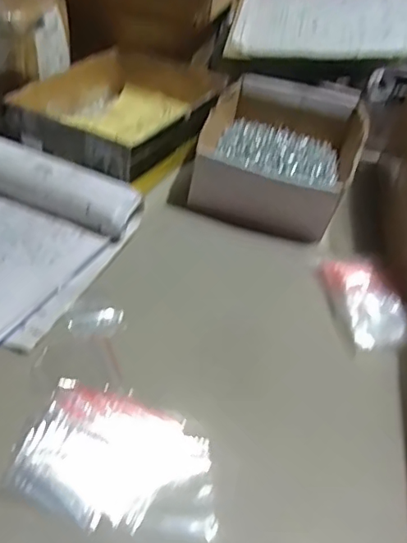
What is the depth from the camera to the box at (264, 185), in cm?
64.7
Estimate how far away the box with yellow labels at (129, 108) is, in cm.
66.0
